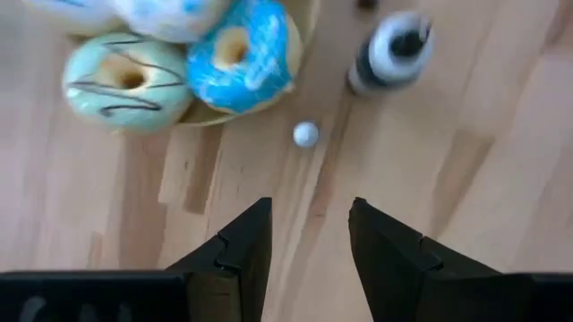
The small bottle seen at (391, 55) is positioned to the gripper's right.
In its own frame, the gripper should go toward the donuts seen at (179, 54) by 3.6 inches left and 2.3 inches up.
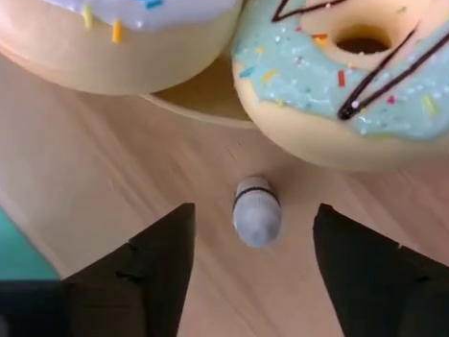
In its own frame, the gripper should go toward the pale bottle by 0.1 inches left and 0.2 inches up.
